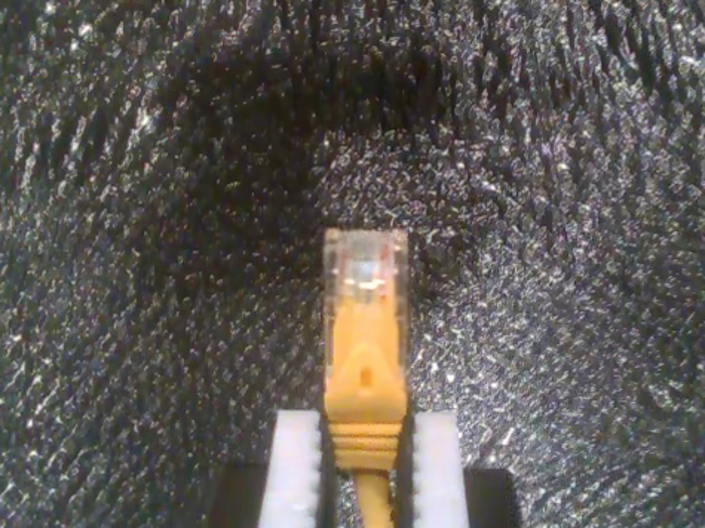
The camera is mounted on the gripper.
1. Can you tell how far the spot at (183, 218) is from the camera in inches? Leave out the unit.
16.4
2. Quick one: depth of the spot at (351, 114) in inches? Leave out the unit.
16.4
3. From where this photo was taken, how far away is the spot at (242, 298) in inches? Leave out the unit.
16.5
4. What's the depth of the spot at (434, 25) in this frame in inches? Leave out the unit.
16.4
5. Is the spot at (244, 371) nearer than 26 in to the camera or not? True or false?
True
6. How much distance separates the camera from the spot at (398, 3) in inches? Leave out the unit.
16.3
